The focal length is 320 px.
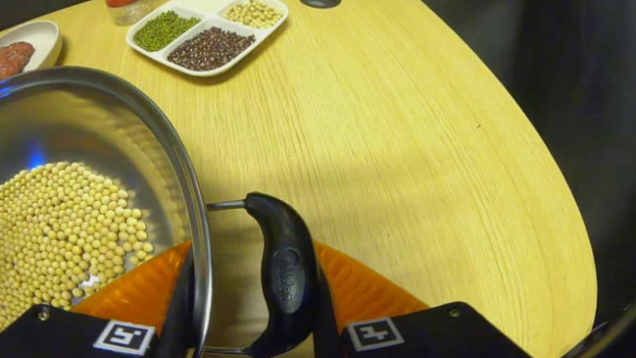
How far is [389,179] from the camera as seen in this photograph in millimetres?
224

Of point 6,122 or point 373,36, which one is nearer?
point 6,122

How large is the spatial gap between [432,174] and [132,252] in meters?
0.217

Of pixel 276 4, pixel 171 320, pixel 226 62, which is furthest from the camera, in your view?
pixel 276 4

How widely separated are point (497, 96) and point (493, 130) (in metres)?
0.052

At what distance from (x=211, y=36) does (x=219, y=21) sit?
2.8cm

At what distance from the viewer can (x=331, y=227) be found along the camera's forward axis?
0.671 ft

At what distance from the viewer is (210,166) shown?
223 millimetres

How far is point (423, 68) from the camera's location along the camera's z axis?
0.281 m

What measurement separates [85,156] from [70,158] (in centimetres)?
1.8

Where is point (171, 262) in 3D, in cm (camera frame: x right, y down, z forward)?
(-5.9, 4.3, 12.0)

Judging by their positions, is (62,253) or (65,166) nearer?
(62,253)

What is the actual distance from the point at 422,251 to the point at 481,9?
0.555m

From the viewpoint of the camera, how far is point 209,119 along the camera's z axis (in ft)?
0.797

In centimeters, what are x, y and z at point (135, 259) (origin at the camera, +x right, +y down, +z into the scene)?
(-11.0, 6.4, 17.1)

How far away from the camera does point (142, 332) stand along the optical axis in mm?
67

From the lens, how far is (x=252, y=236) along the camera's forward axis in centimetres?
19.9

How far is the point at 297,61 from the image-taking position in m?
0.278

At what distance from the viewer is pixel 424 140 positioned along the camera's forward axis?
0.241 meters

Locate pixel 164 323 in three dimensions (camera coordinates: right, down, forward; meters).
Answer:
(-0.043, 0.054, 0.080)

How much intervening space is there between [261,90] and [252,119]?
0.036m

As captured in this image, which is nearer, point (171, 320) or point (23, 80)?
point (171, 320)

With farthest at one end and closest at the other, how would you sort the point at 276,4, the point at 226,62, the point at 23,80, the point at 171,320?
1. the point at 276,4
2. the point at 226,62
3. the point at 23,80
4. the point at 171,320
